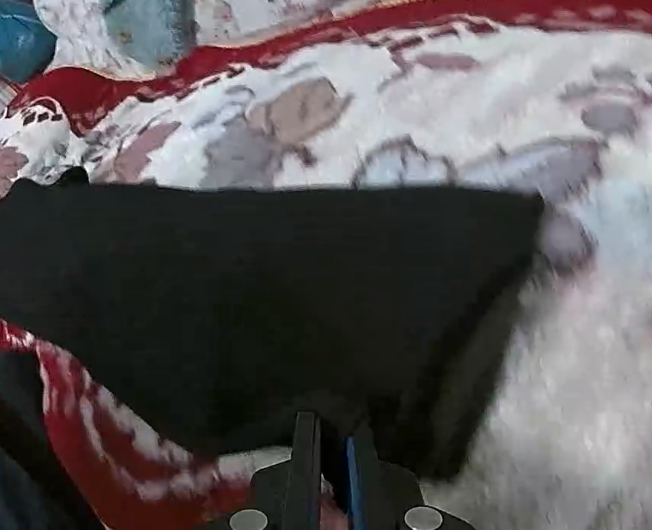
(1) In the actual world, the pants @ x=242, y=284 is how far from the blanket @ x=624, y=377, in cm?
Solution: 13.2 centimetres
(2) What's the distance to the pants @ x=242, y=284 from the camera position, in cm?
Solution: 16.6 centimetres
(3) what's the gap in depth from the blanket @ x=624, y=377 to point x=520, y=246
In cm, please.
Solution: 3.6 centimetres
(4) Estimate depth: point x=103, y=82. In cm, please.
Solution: 77.7 centimetres
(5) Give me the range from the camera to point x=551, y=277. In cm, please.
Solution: 15.0 centimetres
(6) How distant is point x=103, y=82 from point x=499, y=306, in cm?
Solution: 87.0 centimetres
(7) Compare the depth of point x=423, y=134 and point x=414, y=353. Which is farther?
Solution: Point x=423, y=134
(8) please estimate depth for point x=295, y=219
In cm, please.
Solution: 18.4 centimetres
